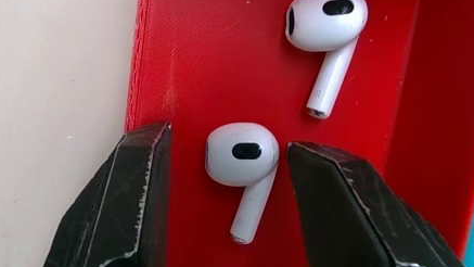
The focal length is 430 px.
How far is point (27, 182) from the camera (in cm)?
10.6
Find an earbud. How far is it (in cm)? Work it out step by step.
Location: (327, 18)
Edge pixels: (286, 35), (351, 60)
Span in pixels = √((351 - 286)² + (60 - 35)²) = 70 px
Actual span ≈ 1.7 cm
Depth = focal length × actual span / span in pixels = 430 × 1.7 / 70 = 10.4 cm
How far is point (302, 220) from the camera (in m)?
0.10
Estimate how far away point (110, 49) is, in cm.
10.4
